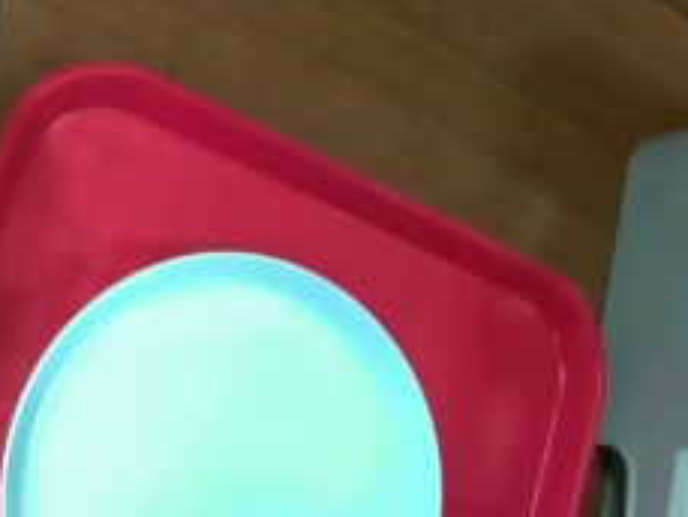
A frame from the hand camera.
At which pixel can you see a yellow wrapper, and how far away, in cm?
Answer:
No yellow wrapper visible.
Guess how far pixel (482,461) is from the lens. Use cm. A rough figure will do. Leave out the unit.
Answer:
45
How far is pixel (539,515) from pixel (145,509) in cm? A rough figure will do. Leave out the unit.
Answer:
19
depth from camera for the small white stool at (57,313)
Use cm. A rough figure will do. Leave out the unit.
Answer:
Not found.
Locate a large pale blue plate with one point.
Answer:
(220,494)
